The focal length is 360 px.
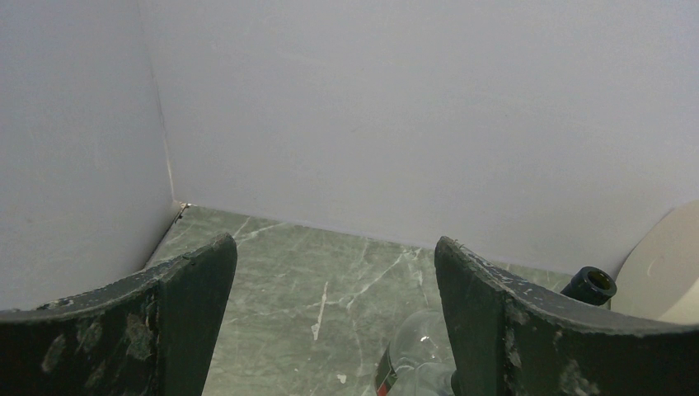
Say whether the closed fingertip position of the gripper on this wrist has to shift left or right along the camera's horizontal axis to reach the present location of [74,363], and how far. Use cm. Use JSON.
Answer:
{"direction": "left", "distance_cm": 4.0}

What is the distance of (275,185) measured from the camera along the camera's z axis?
64.1 centimetres

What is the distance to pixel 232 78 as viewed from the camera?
53.0 cm

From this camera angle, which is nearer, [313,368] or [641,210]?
[313,368]

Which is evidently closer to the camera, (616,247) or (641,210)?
(641,210)

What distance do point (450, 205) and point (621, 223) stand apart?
0.301m

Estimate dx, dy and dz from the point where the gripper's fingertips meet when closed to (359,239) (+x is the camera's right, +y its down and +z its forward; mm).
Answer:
(28, 57, 527)

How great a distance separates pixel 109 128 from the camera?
0.455 meters

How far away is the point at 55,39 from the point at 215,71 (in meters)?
0.200

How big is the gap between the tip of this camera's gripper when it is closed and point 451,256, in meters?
0.048

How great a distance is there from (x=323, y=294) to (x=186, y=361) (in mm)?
484

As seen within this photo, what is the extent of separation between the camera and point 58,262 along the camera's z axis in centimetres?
40.3

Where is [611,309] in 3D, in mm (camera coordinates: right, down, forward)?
(462, 192, 619)

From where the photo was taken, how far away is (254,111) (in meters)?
0.559

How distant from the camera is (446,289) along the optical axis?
132 millimetres

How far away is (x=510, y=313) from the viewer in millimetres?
83

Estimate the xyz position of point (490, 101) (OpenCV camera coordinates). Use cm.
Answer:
(20.5, -14.4, 51.3)

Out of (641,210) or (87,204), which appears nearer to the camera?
(87,204)

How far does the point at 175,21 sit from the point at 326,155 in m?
0.286

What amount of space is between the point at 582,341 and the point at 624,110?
1.923 feet

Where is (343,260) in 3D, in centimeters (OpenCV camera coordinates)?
(-0.9, 10.6, 63.3)

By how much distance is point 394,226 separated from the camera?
2.200ft

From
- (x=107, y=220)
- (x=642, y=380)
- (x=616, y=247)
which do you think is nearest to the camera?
(x=642, y=380)

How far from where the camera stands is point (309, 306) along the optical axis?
554mm

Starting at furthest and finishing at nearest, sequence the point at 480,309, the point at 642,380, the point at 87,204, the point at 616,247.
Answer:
the point at 616,247 → the point at 87,204 → the point at 480,309 → the point at 642,380

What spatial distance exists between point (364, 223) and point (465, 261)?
22.04 inches

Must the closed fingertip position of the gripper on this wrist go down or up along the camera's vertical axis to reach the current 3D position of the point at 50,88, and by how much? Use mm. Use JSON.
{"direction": "up", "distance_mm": 130}
